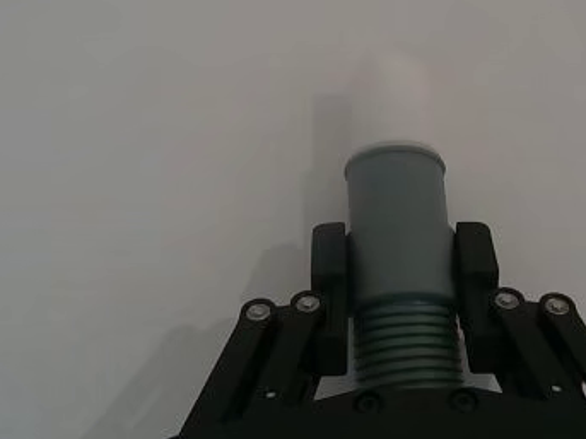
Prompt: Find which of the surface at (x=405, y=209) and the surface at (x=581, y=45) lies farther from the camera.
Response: The surface at (x=581, y=45)

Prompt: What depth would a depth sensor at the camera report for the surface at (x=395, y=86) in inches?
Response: 6.8 in

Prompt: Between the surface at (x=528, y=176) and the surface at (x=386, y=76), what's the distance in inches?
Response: 1.8 in

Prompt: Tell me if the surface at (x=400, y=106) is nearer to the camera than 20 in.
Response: Yes

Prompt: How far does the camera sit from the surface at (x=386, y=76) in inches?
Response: 6.9 in

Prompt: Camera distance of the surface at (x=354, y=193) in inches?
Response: 6.5 in

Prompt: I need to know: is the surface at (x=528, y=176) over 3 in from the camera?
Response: Yes

